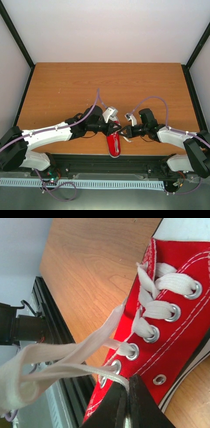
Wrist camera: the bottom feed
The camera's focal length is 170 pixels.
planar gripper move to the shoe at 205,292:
right: 3.8cm and up: 4.8cm
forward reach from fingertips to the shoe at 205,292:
1.3cm
